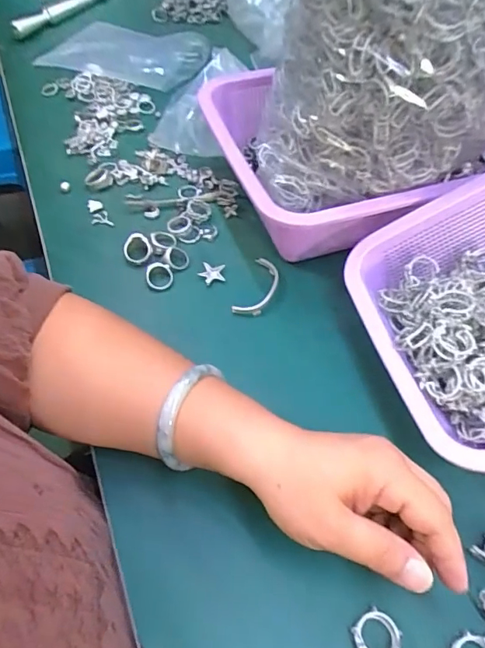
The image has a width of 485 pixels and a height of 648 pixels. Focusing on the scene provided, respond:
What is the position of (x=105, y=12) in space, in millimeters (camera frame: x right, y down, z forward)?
(-195, -442, 688)

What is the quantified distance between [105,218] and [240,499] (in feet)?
0.959

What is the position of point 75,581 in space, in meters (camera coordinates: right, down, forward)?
(-0.077, 0.119, 0.220)

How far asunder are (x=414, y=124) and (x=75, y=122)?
384 mm

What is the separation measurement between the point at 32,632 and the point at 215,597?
0.126m

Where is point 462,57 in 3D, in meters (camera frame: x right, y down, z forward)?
(0.137, -0.166, 0.303)

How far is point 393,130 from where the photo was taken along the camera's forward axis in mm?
350

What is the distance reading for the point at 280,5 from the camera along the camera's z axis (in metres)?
0.560

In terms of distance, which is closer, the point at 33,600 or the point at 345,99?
the point at 33,600

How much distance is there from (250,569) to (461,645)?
12.4 cm

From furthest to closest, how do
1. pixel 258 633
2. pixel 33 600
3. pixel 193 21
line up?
pixel 193 21, pixel 258 633, pixel 33 600

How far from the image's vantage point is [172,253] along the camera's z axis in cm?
43.9

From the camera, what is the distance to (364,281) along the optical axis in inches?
14.87

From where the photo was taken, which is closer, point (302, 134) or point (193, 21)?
point (302, 134)

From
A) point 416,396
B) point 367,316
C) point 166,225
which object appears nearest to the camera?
point 416,396

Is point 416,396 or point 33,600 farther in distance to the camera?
point 416,396

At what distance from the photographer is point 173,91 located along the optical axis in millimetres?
567

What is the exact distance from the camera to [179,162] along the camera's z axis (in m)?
0.513

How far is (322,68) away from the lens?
12.99 inches

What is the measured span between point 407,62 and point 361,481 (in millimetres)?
252

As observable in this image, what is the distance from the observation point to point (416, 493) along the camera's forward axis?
242 mm

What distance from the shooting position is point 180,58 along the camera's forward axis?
0.628 metres

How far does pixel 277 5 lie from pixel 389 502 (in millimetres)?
559
